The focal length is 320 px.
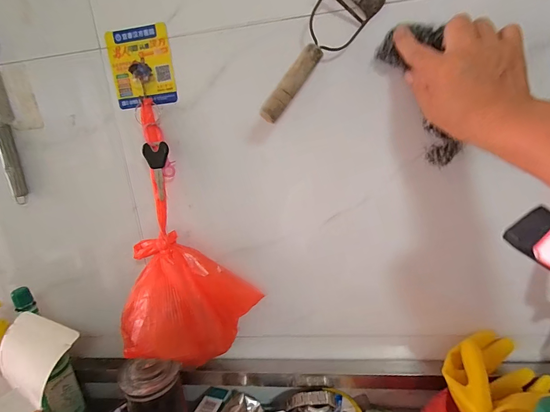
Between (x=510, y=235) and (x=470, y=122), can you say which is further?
(x=470, y=122)

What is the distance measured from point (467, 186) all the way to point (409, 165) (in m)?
0.07

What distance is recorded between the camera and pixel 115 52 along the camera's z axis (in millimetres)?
357

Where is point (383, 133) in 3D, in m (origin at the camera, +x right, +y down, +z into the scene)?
(0.121, -0.081, 0.376)

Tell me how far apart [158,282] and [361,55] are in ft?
1.12

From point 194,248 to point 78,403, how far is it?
0.29 m

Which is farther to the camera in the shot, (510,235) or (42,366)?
(42,366)

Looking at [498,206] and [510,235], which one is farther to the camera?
[498,206]

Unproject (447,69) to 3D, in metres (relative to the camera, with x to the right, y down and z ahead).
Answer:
(0.148, -0.118, 0.294)

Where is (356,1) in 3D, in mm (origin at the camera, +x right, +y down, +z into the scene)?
(80, -204, 330)

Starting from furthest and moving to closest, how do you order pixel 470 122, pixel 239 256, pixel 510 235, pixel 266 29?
pixel 239 256 > pixel 266 29 > pixel 470 122 > pixel 510 235

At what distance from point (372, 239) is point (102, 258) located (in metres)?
0.45

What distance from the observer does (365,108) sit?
1.218 feet

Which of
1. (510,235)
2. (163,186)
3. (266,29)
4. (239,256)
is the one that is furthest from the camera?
(239,256)

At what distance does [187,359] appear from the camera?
384 millimetres

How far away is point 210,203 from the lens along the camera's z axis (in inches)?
16.01

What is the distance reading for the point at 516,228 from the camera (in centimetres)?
25.8

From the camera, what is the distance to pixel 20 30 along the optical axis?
0.36 m

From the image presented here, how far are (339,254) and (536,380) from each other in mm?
269

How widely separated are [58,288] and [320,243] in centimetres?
41.0

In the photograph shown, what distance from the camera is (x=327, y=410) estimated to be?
1.422 ft

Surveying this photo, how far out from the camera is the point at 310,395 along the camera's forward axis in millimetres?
439

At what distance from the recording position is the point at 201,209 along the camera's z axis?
408mm
